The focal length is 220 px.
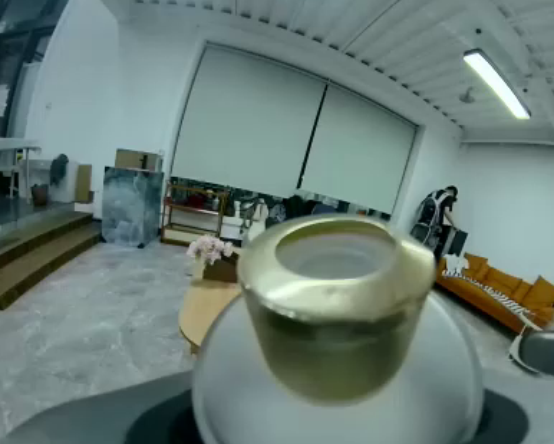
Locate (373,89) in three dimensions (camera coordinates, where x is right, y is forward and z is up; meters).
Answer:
(1.189, 2.492, 1.797)

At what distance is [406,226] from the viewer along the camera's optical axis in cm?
299.2

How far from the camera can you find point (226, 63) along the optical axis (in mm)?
2481

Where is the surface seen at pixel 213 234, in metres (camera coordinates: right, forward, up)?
(-0.749, 2.567, -0.143)

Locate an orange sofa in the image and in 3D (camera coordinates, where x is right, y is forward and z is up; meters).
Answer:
[515,289], at (2.810, 1.526, -0.741)

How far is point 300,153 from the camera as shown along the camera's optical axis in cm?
282.5

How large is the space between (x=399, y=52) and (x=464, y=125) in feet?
6.26

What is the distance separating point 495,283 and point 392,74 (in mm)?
3076

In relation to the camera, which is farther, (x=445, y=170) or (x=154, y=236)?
(x=445, y=170)

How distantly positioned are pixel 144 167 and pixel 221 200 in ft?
3.19

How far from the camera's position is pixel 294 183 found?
9.553ft

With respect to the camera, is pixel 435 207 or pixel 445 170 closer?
pixel 435 207

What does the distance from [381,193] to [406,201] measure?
0.42 m

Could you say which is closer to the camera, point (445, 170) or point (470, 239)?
point (470, 239)

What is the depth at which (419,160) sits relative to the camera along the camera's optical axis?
279.3 centimetres

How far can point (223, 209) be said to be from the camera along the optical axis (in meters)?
2.60

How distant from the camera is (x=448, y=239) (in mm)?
2428

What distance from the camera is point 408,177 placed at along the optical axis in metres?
2.92
